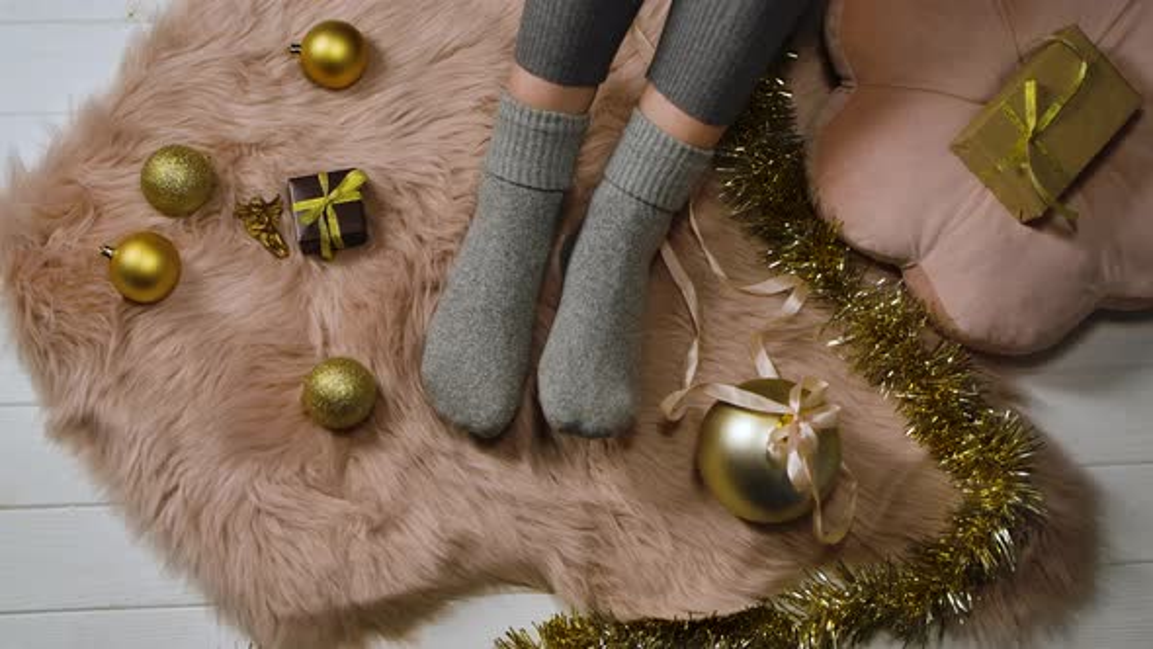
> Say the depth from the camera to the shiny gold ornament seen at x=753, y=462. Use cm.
122.8 cm.
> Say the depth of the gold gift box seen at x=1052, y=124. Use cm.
128.8 cm.
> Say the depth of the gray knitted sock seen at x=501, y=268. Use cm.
125.9 cm.
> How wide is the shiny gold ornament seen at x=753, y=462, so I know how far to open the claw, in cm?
11.4 cm.
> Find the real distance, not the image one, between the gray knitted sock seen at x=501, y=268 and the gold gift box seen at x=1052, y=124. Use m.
0.479 m.
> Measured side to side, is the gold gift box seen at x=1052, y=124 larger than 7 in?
No.
